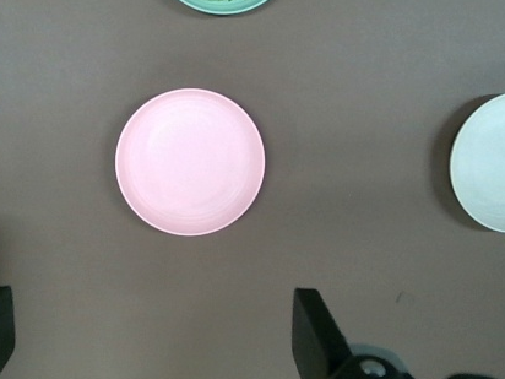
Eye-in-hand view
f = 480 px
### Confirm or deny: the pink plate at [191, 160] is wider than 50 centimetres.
no

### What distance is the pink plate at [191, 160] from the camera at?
65.2 centimetres

